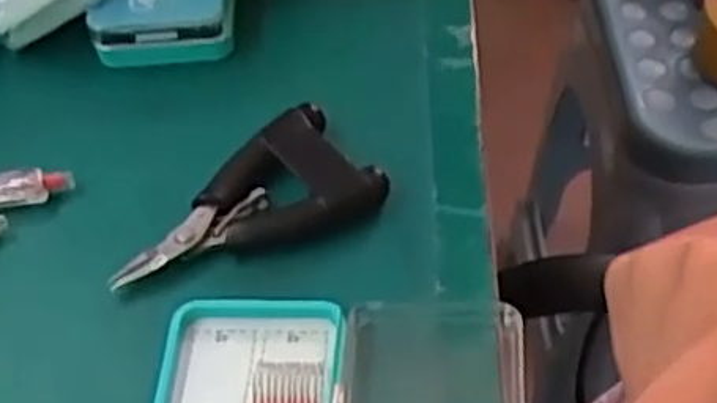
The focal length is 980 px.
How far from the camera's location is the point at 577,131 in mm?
1047

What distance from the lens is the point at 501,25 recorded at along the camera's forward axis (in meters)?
1.347

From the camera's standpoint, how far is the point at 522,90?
4.480 ft

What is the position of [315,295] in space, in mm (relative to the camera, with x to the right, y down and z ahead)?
(-14, 31, 321)

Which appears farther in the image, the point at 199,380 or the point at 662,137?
the point at 662,137

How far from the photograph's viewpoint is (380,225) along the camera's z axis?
1.144 ft

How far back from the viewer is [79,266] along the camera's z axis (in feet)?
1.181

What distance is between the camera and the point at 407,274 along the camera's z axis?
1.091ft

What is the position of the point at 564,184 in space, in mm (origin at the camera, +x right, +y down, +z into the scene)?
(235, -18, 1108)

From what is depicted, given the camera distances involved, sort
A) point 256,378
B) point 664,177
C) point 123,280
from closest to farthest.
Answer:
point 256,378, point 123,280, point 664,177

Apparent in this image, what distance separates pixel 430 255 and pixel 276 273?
54mm

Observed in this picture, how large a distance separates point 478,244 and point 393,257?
0.099 ft

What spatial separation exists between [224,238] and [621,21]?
0.544m

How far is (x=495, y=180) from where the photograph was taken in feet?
4.472

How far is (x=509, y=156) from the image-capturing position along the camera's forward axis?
1367 millimetres

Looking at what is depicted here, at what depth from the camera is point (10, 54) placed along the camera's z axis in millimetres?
420

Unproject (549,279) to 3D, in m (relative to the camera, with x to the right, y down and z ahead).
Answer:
(0.100, 0.041, 0.508)

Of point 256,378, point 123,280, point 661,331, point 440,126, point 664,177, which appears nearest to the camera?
point 661,331

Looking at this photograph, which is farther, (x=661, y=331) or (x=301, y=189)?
(x=301, y=189)

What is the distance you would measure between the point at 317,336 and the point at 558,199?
33.21 inches

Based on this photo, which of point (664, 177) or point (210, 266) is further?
point (664, 177)

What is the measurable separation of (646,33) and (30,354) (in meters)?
0.595

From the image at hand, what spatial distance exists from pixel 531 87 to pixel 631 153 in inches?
25.77
